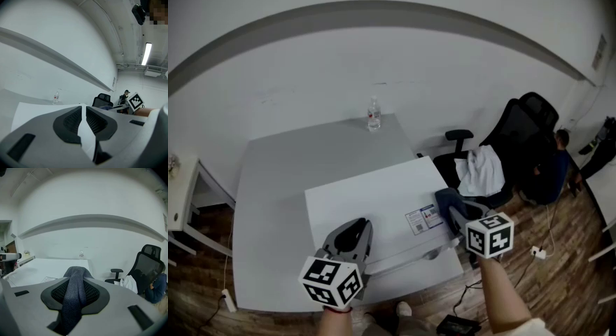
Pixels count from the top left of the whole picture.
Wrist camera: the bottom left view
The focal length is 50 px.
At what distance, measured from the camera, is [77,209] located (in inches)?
23.16

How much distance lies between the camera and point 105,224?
0.754 metres

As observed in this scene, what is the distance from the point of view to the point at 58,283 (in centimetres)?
6.8

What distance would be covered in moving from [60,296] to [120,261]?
1.131m

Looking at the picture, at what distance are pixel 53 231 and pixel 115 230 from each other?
1138 millimetres

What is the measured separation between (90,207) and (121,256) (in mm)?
980

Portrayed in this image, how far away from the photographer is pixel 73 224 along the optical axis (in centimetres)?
79.3

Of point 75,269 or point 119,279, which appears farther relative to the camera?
point 119,279

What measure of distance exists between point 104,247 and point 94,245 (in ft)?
0.605

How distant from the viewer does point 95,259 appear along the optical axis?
3.039ft

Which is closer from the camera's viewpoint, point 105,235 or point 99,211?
point 99,211

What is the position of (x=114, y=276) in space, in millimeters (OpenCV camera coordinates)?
(698, 539, 989)

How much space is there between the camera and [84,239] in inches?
33.45

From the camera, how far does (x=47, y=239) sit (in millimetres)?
903

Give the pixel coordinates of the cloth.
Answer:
(75,296)

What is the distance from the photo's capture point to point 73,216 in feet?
2.128

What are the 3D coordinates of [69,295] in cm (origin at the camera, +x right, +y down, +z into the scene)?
(-2.1, 7.4, 6.4)

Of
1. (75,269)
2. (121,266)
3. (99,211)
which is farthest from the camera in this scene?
(121,266)
